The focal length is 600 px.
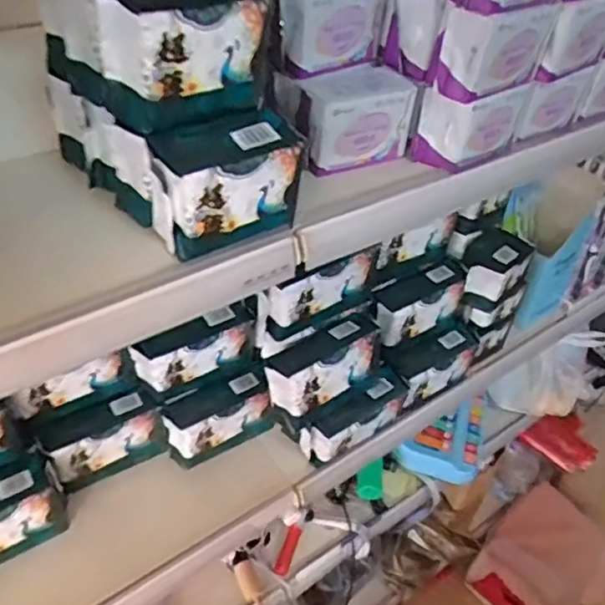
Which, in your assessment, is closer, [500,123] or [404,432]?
[500,123]

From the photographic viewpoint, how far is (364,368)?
2.350ft

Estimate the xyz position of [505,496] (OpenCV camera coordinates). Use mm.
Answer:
(509, 488, 1508)

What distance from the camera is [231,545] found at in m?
0.715

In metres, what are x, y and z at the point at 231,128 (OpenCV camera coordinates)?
(-0.054, -0.134, 0.461)

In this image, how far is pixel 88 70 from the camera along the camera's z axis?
18.75 inches

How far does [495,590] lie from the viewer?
1.384m

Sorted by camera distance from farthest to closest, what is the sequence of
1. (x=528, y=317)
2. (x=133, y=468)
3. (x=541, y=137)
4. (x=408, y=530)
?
(x=408, y=530) → (x=528, y=317) → (x=133, y=468) → (x=541, y=137)

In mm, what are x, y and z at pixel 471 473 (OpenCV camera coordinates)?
(302, 305, 1074)

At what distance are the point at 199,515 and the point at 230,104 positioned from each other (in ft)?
1.746

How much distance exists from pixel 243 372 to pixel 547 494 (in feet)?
3.569

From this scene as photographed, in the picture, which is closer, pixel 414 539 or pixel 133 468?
pixel 133 468

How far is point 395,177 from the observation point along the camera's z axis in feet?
2.065

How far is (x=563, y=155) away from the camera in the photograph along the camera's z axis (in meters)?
0.774

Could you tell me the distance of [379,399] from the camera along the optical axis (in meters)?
0.758

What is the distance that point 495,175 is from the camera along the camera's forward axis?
0.670 m

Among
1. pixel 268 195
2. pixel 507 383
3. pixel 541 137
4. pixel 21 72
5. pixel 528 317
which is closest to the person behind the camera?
pixel 268 195

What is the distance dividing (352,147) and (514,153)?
203 mm

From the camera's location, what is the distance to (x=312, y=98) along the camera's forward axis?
1.829 feet

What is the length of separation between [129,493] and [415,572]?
2.700ft

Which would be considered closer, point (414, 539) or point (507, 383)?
point (507, 383)

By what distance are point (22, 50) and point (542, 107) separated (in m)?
0.523

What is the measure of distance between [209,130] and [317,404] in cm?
35.7
